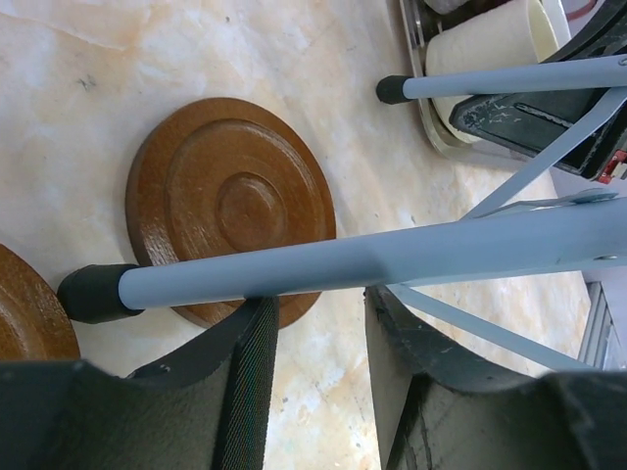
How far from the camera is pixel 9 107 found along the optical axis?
0.144m

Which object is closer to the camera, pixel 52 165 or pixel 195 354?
pixel 195 354

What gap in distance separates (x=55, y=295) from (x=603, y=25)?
300mm

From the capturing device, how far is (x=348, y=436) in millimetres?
228

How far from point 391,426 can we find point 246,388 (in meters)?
0.034

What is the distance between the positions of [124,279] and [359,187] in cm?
17.3

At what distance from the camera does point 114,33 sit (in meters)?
0.174

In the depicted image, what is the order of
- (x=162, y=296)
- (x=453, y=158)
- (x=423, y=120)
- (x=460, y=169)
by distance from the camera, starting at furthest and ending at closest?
(x=460, y=169) > (x=453, y=158) > (x=423, y=120) > (x=162, y=296)

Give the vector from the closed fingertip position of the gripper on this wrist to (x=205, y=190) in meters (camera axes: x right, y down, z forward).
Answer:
(-0.049, -0.038, 0.033)

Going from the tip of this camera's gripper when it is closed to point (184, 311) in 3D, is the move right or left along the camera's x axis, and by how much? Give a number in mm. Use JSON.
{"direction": "left", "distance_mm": 54}

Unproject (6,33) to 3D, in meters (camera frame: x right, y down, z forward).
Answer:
(-0.106, -0.070, 0.147)

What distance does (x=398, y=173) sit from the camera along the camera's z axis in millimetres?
309

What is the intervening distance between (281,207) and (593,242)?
146 millimetres

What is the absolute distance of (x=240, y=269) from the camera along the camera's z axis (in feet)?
0.385

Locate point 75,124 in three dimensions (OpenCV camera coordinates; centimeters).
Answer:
(-8.8, -4.1, 15.8)

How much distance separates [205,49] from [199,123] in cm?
4.8

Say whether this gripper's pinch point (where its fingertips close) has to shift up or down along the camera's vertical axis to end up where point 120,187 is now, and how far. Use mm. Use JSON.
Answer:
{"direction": "up", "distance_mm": 38}

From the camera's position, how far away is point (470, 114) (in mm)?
245

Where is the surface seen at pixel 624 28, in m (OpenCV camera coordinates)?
(0.166, -0.110, 0.220)

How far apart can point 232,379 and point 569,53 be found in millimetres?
267

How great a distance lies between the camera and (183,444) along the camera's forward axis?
0.055 metres

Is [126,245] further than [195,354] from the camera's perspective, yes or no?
Yes

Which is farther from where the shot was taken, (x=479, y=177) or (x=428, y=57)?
(x=479, y=177)

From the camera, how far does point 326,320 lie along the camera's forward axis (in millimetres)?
232

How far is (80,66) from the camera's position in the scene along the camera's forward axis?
0.163 m

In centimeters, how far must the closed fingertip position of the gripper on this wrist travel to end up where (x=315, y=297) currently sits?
6.5

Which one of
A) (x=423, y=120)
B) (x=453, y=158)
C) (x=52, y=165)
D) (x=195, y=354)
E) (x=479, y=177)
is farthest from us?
(x=479, y=177)
